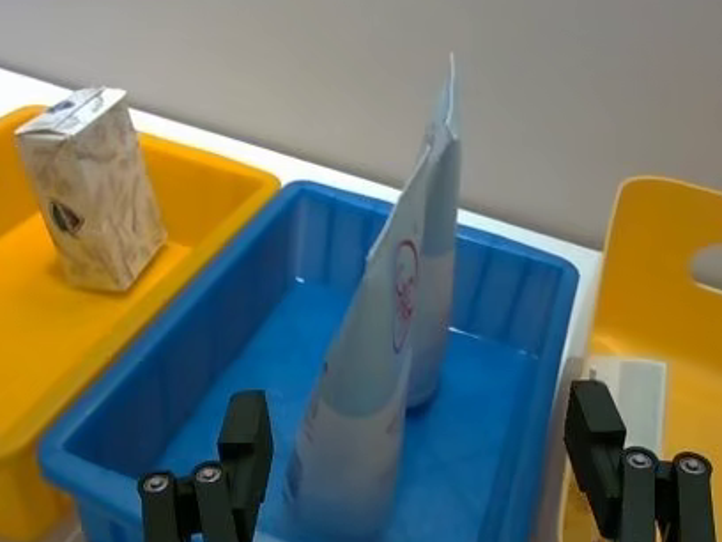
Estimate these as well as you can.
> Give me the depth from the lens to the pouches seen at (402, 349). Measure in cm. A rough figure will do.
23 cm
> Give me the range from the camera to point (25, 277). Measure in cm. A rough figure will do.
42 cm
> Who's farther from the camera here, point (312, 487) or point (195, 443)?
point (195, 443)
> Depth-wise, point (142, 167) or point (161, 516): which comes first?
point (161, 516)
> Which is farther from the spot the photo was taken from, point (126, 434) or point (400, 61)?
point (400, 61)
